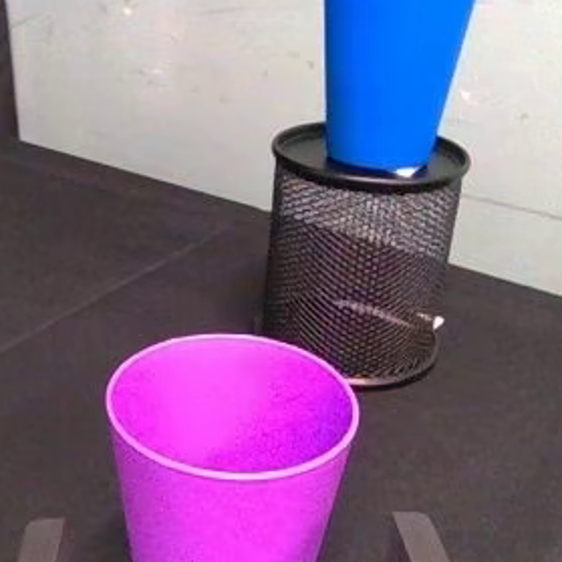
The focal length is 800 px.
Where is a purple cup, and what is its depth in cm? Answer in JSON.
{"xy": [232, 428], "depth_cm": 23.7}
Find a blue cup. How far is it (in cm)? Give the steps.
Pixel: (397, 9)
Endpoints: (325, 60), (456, 60)
Span in pixels = 456 - 325 = 131 px
Physical span ≈ 5.0 cm
Distance from the camera = focal length × physical span / span in pixels = 800 × 5.0 / 131 = 30.5 cm
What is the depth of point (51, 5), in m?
1.001
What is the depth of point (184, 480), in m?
0.172
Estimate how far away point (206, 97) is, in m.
0.891
